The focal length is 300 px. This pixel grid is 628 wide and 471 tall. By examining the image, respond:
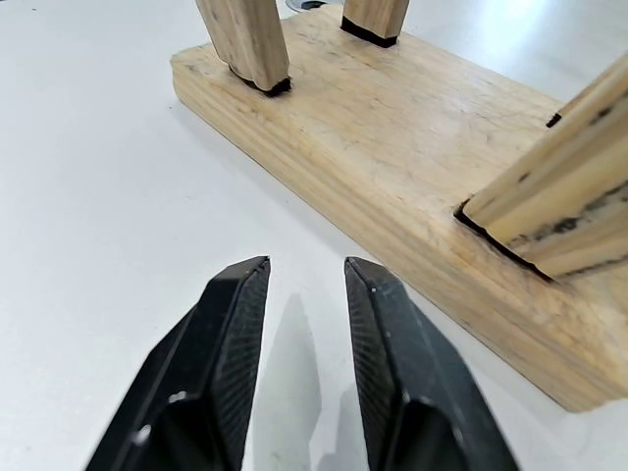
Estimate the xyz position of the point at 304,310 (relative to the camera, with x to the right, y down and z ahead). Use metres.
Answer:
(-0.004, 0.025, 0.122)

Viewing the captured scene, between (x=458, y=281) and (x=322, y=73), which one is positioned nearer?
(x=458, y=281)

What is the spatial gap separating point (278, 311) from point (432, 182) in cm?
8.4

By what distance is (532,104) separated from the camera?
0.543 ft

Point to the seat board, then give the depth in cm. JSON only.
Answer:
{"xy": [392, 147], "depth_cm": 13.5}

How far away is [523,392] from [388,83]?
0.161m

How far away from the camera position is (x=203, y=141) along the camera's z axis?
177 mm

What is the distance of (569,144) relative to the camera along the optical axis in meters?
0.071

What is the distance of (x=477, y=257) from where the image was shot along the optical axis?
10.5 cm

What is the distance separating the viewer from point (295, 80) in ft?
0.527

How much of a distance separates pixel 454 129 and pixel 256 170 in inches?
4.11

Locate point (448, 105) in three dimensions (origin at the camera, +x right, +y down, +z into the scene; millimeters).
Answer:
(72, -78, 159)

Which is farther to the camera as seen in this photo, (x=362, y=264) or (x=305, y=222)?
(x=305, y=222)

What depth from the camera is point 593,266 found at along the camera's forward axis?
0.285 ft

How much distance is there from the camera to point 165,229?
14.0 centimetres

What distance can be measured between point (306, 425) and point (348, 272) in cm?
5.4

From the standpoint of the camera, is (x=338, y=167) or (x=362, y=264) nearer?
(x=362, y=264)

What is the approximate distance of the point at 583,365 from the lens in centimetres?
9.2
